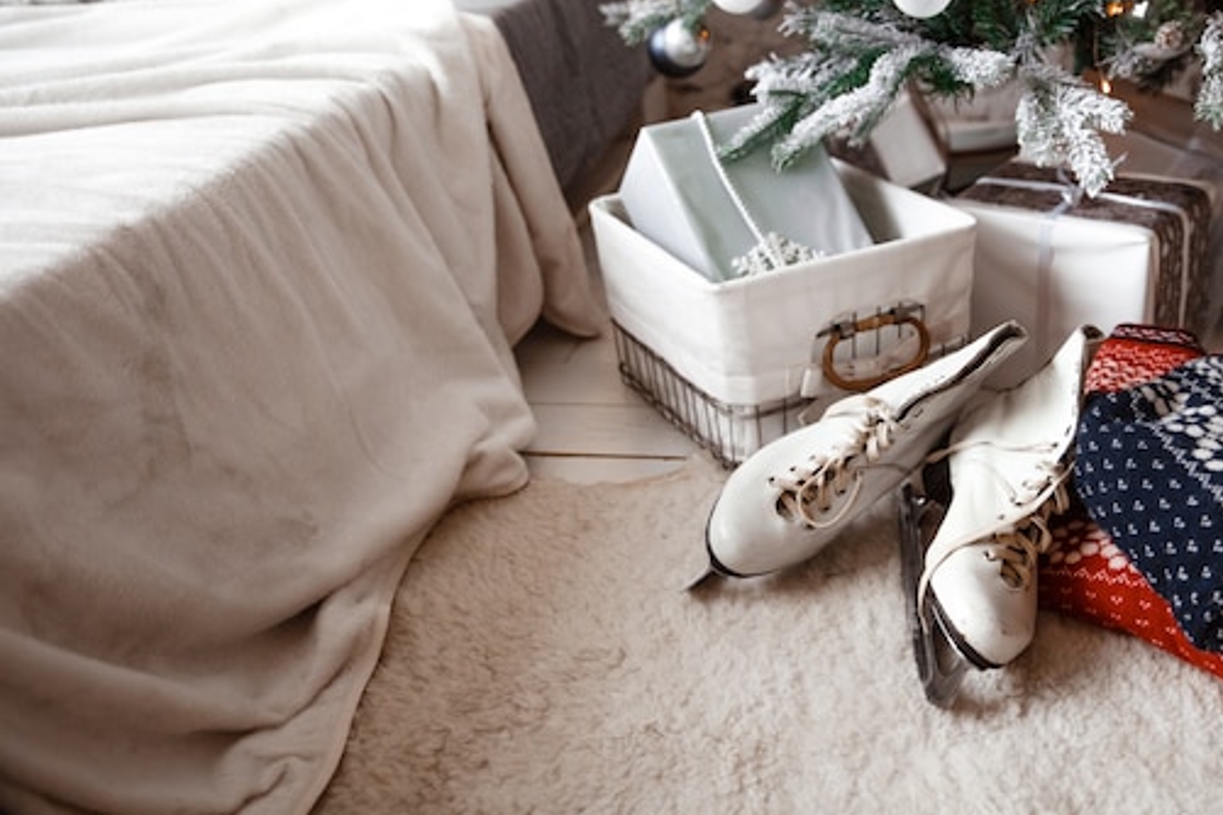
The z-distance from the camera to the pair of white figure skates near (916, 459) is 1.3 m.
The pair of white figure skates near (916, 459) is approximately 0.3 m in width.
